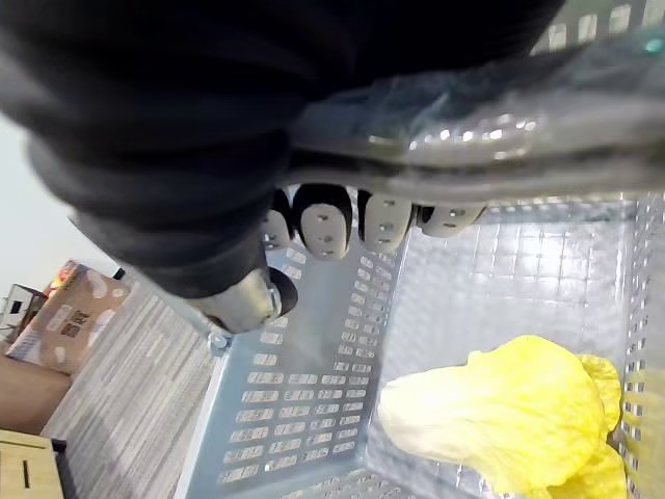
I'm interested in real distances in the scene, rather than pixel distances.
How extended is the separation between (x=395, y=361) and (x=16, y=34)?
0.331 meters

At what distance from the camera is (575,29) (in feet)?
0.522

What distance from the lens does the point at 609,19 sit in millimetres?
153

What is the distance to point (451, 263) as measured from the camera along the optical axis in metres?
0.320

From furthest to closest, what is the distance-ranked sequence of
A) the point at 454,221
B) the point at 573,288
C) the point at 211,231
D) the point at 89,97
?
the point at 573,288 → the point at 454,221 → the point at 211,231 → the point at 89,97

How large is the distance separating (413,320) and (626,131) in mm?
297

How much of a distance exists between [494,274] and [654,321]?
14.1 centimetres

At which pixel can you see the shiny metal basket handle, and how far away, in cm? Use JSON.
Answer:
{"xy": [468, 146], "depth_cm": 5.2}

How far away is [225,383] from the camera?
18.8cm

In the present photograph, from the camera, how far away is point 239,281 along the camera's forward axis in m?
0.081

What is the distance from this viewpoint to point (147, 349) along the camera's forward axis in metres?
1.385

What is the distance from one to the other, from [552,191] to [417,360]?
28.6 centimetres

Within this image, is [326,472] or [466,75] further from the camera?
[326,472]

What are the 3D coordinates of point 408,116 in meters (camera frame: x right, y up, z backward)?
(0.015, 0.026, -0.057)

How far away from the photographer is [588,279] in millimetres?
248

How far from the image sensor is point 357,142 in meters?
0.060

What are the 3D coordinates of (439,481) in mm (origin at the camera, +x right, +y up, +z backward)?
(96, -185, -263)

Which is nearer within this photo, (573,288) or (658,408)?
(658,408)
